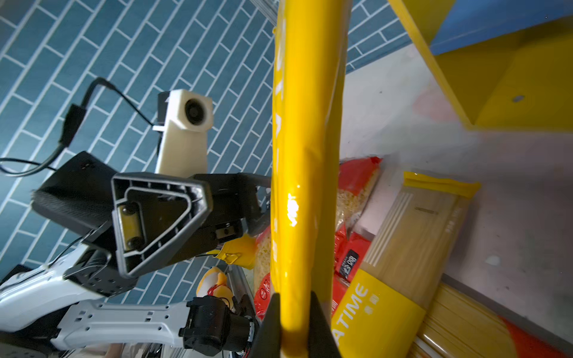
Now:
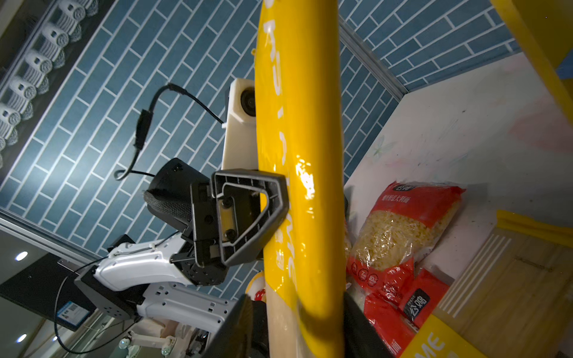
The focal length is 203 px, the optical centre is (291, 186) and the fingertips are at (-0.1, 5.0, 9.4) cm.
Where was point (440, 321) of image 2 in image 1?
[365, 272]
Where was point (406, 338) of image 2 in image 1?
[340, 294]
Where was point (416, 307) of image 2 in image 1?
[348, 266]
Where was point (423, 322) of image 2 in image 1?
[353, 277]
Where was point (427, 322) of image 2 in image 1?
[356, 276]
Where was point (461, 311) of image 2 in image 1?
[379, 260]
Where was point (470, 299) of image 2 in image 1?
[385, 249]
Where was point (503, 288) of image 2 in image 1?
[407, 233]
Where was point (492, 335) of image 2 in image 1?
[400, 273]
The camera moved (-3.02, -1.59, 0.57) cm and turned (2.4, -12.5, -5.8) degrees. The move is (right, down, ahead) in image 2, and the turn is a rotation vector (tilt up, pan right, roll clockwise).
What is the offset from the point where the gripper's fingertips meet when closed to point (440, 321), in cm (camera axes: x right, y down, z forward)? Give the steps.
In image 1: (365, 272)
Lens distortion: small
Without the rotation = (365, 272) rotated by (-2.4, 12.5, 5.8) degrees = (411, 303)
Parallax in x = 411 − 440 = -29 px
Pixels from centre = 411 − 291 = 120 px
Depth = (focal length × move right − pixels from centre × move ahead) / parallax = (203 × (-3.02) − 120 × 0.57) / (-29) = (-613.06 − 68.4) / (-29) = -681.46 / (-29) = 23.5 cm
Right of the camera ≈ 17.4 cm
Down from the camera ≈ 14.6 cm
Offset = (right, down, depth) − fingertips = (17.4, 14.6, 23.5) − (-0.1, 5.0, 9.4) = (17.5, 9.6, 14.1) cm
Between the fingers? no
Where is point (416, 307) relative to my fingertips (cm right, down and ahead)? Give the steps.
In image 1: (348, 266)
Lens distortion: small
Without the rotation = (348, 266) rotated by (-2.4, 12.5, 5.8) degrees = (391, 292)
Parallax in x = 391 − 416 = -25 px
Pixels from centre = 391 − 291 = 100 px
Depth = (focal length × move right − pixels from centre × move ahead) / parallax = (203 × (-3.02) − 100 × 0.57) / (-25) = (-613.06 − 57) / (-25) = -670.06 / (-25) = 26.8 cm
Right of the camera ≈ 16.6 cm
Down from the camera ≈ 14.9 cm
Offset = (right, down, depth) − fingertips = (16.6, 14.9, 26.8) − (-0.1, 5.0, 9.4) = (16.7, 9.9, 17.4) cm
Between the fingers? no
